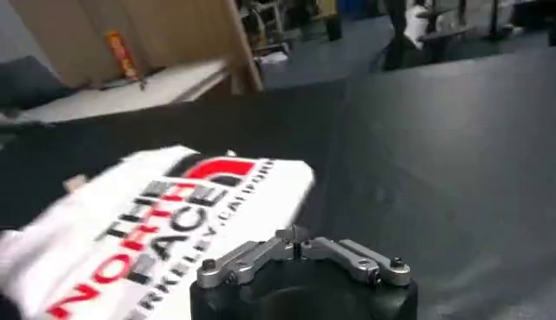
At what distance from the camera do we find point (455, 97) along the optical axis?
367mm

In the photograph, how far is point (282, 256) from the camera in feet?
0.497

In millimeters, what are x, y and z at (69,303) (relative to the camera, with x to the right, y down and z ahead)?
(-158, 105, 211)

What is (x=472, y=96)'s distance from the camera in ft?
1.179

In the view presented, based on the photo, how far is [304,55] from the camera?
185.77 inches

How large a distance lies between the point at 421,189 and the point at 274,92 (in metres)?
0.412

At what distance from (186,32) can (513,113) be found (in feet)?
4.903

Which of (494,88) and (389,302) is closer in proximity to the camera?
(389,302)

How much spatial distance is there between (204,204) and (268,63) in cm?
483.8

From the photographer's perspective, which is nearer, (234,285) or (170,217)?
(234,285)

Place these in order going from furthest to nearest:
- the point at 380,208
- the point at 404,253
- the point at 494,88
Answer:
the point at 494,88 → the point at 380,208 → the point at 404,253

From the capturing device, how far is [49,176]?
507 mm

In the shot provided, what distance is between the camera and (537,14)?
9.144ft

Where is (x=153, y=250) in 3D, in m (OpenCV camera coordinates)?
(-0.105, 0.072, 0.234)

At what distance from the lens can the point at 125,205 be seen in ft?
0.993

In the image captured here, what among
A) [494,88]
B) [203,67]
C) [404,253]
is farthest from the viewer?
[203,67]

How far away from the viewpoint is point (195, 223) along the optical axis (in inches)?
9.77

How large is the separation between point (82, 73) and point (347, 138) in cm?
215.4

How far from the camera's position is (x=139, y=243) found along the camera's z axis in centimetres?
24.7

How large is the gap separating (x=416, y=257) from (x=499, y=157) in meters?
0.139

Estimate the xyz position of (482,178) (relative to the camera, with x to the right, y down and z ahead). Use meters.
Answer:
(0.171, 0.013, 0.236)

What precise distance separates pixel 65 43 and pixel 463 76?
2248mm

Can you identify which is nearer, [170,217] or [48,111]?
[170,217]
